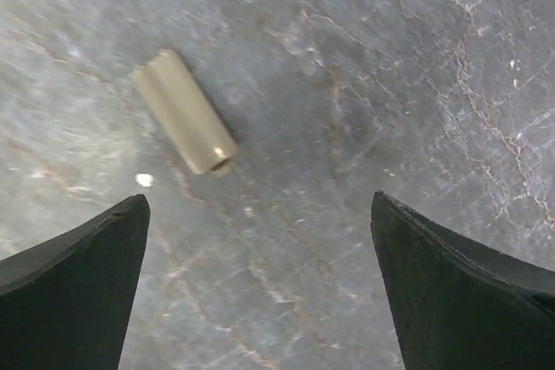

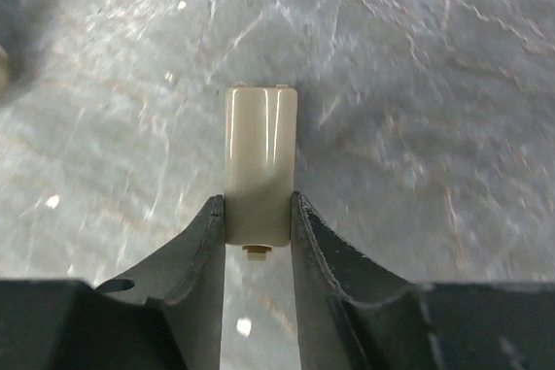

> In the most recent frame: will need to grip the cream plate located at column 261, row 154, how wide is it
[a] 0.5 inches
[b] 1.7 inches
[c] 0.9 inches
[c] 0.9 inches
